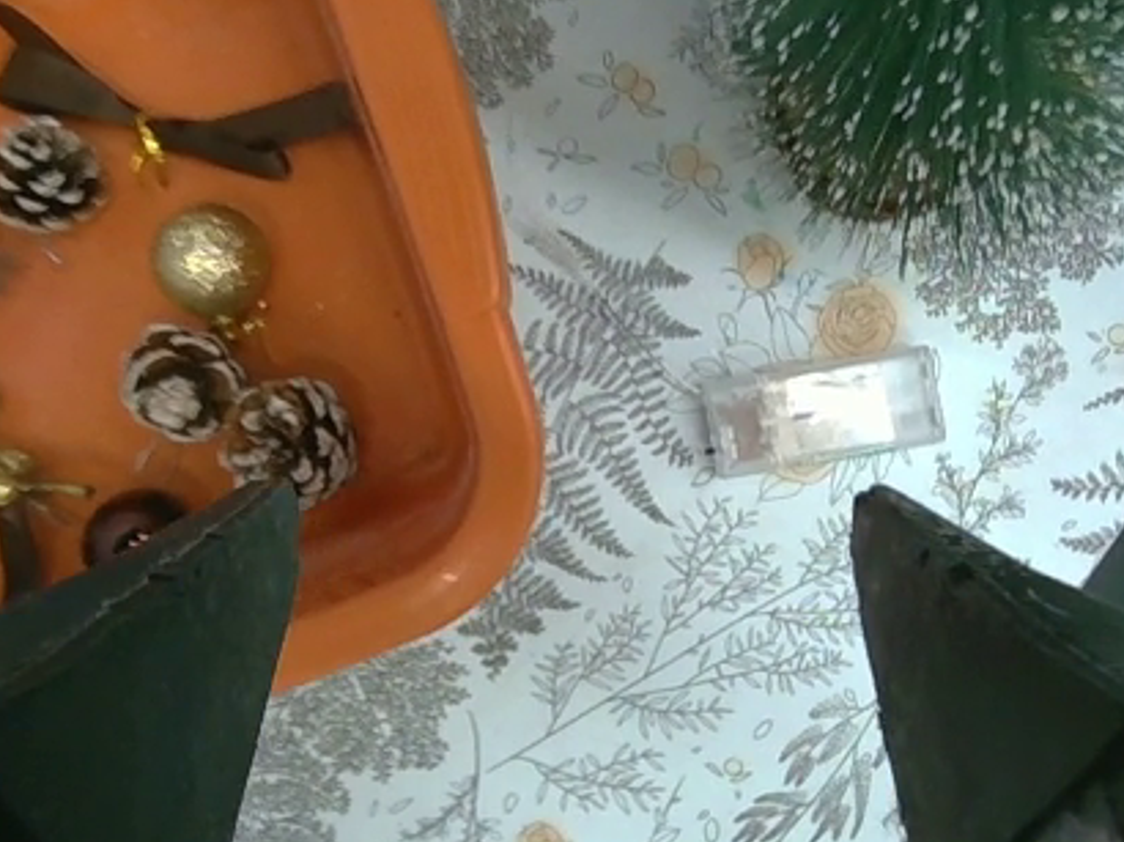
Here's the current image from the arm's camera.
If objects in the photo were listed from top to bottom, which of the gold ball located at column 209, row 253 or the frosted pine cone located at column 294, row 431 would come earlier? the gold ball
The gold ball lands on which side, left or right, if the image is flipped side-to-side? right
Of left or right, which half of the picture lacks the frosted pine cone? right
If the gold ball were slid straight up to the top edge of the photo, would it still be in the left half? yes
